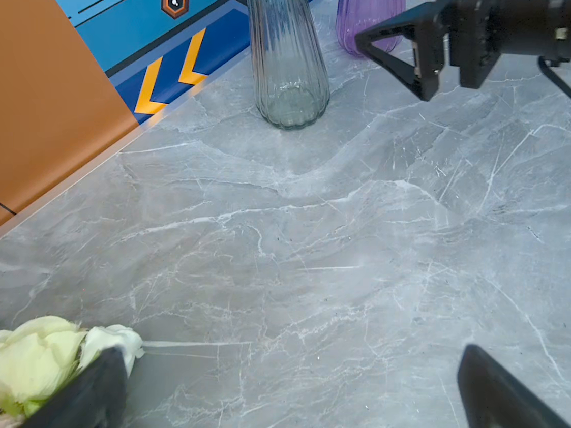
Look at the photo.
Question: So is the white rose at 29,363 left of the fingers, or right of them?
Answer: That's left.

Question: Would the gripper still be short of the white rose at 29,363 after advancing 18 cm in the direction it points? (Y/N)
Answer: N.

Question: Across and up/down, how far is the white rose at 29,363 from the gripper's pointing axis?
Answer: Shift 21.0 cm left and 16.1 cm down.

